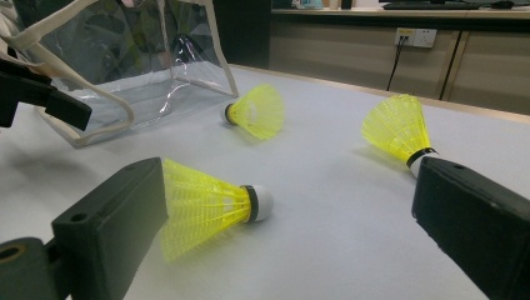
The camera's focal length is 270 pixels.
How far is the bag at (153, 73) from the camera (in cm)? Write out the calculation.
Physical size ≈ 24.1 cm
Opposite edges: (40, 73), (230, 73)
Apparent size = 230 - 40 = 190 px
Distance = focal length · physical size / apparent size = 270 · 24.1 / 190 = 34.2 cm
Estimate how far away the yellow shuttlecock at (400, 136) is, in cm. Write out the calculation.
Physical size ≈ 4.7 cm
Opposite edges: (386, 151), (422, 115)
Apparent size = √((422 - 386)² + (151 - 115)²) = 51 px
Distance = focal length · physical size / apparent size = 270 · 4.7 / 51 = 24.9 cm
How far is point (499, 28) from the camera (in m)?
1.094
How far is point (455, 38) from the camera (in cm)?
119.0
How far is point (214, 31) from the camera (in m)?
0.386
